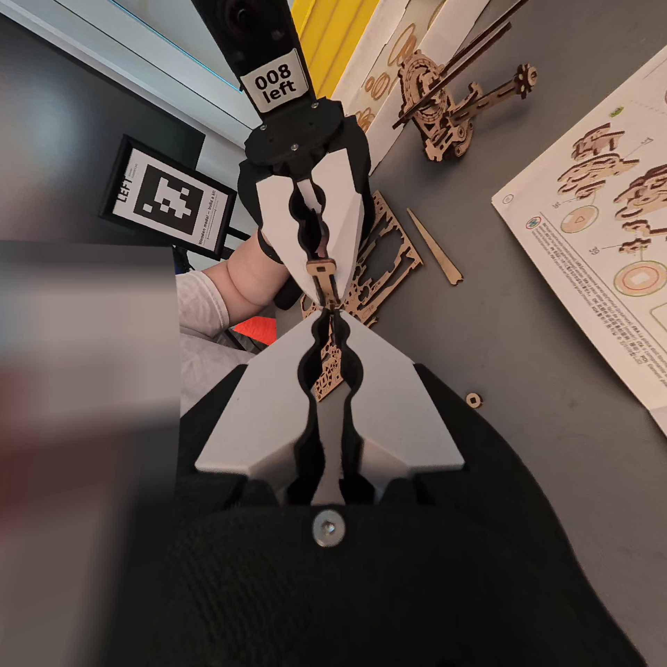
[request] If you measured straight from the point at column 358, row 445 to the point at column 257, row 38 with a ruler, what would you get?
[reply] Approx. 22.2cm
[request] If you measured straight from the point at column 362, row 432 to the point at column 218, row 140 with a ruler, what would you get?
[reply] Approx. 294.8cm
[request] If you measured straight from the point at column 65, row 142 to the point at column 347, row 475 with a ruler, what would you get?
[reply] Approx. 156.0cm
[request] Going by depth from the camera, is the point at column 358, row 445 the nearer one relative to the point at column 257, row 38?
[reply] Yes
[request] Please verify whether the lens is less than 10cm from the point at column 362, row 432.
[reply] Yes
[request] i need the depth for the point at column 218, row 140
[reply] Approx. 233.0cm
